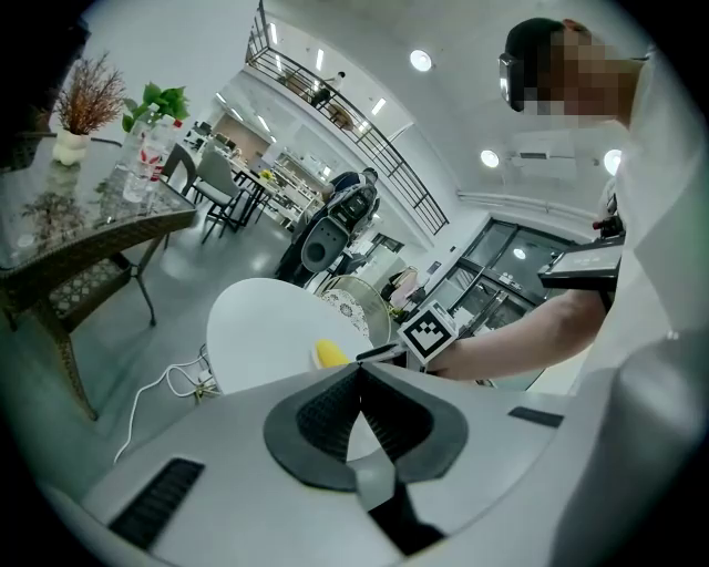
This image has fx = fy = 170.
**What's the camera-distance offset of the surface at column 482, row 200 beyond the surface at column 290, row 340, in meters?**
4.02m

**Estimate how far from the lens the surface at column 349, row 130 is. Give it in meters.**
3.75m

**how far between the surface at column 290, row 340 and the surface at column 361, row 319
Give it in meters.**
0.80m

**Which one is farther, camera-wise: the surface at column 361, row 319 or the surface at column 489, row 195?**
The surface at column 489, row 195

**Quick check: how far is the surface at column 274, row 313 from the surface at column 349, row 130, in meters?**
5.50m

